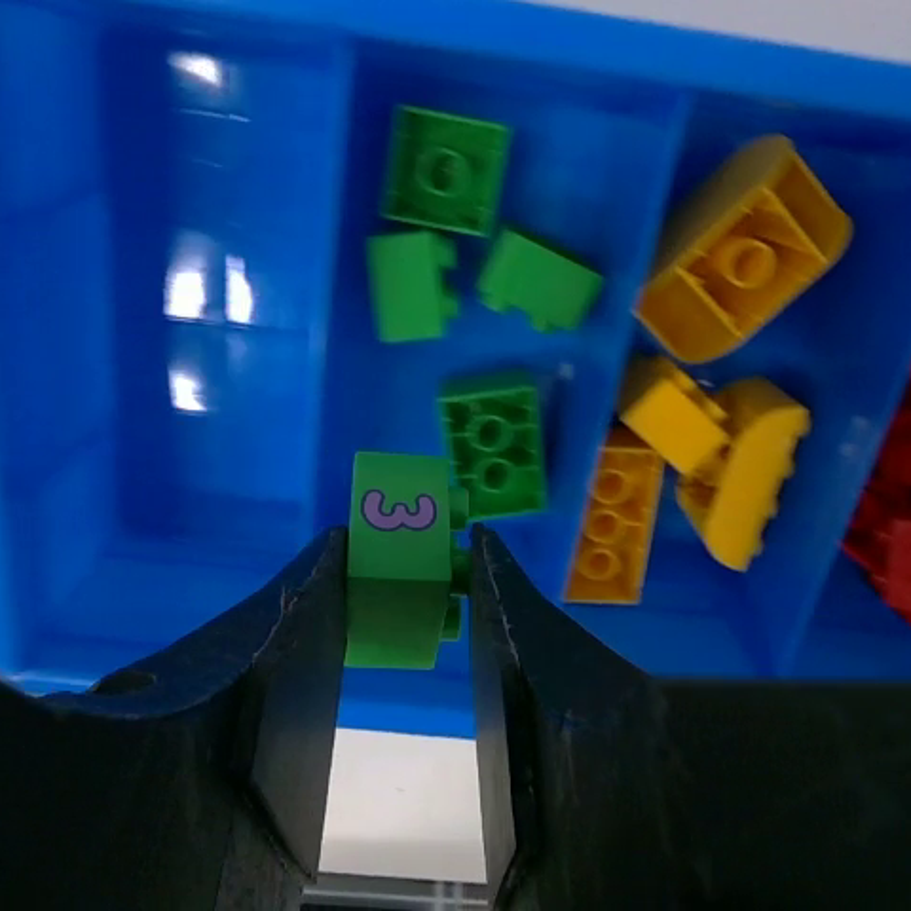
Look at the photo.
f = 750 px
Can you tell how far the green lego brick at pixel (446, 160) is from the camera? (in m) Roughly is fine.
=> About 0.22 m
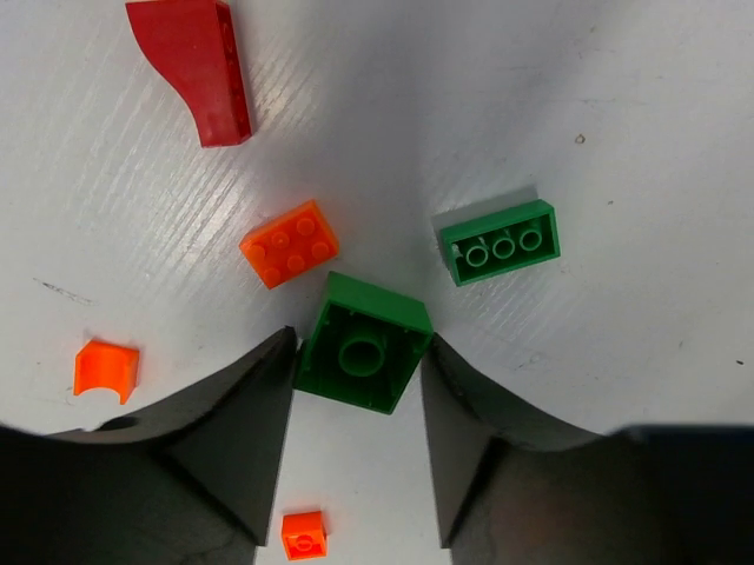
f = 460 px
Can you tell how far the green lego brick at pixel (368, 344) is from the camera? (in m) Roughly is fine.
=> About 0.14 m
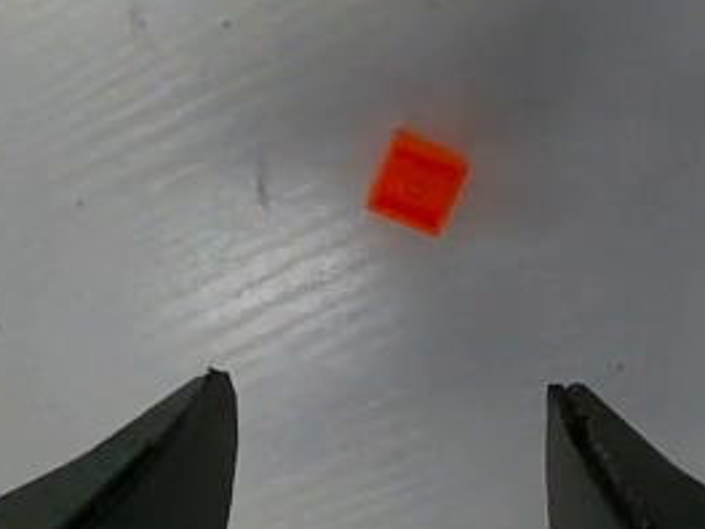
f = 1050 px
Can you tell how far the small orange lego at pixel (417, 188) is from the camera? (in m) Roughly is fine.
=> About 0.21 m
